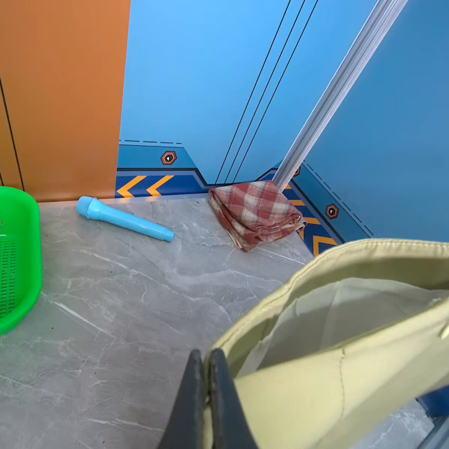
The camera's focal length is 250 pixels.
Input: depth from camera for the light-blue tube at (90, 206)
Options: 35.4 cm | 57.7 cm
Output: 57.7 cm
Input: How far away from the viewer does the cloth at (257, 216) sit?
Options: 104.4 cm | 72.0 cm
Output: 72.0 cm
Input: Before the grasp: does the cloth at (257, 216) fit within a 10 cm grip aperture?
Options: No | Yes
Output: No
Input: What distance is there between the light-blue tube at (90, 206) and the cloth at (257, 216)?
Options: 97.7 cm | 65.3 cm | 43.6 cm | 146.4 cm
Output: 43.6 cm
